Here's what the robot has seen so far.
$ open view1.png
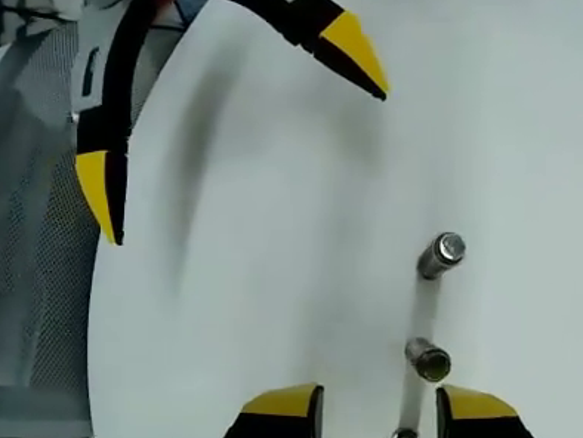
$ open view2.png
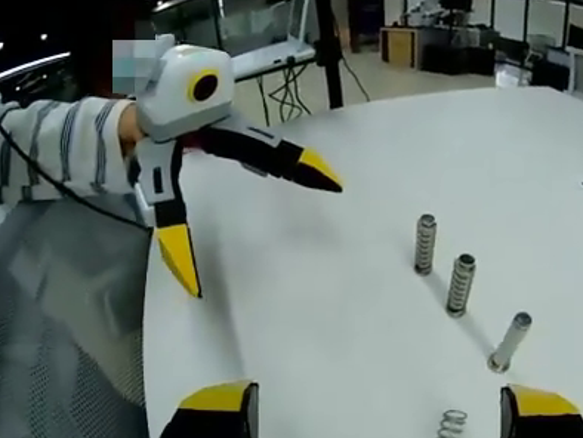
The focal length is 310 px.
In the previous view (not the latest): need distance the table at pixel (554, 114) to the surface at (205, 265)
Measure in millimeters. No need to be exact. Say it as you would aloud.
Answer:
Two hundred ninety millimetres.
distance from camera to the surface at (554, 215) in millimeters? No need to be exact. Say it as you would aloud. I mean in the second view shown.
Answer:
Two hundred seventy-one millimetres.
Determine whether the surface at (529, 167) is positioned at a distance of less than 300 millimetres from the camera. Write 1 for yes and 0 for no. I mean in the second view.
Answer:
0
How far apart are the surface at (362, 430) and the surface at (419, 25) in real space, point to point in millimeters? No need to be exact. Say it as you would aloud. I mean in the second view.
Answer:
Five thousand three hundred sixty millimetres.
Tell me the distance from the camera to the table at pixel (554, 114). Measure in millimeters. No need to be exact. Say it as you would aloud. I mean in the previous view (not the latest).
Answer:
One hundred seventy-six millimetres.
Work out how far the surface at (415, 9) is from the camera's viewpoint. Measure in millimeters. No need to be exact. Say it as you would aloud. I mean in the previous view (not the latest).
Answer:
Two hundred thirty-eight millimetres.
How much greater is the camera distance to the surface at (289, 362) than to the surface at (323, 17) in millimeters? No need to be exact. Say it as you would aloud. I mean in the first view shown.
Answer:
Forty-eight millimetres.
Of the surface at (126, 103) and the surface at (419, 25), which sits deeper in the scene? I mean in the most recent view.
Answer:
The surface at (419, 25).
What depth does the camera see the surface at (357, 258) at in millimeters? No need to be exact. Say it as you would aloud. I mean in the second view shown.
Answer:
Two hundred eighty-nine millimetres.
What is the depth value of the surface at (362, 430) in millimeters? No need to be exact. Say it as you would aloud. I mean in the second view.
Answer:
One hundred sixty-three millimetres.
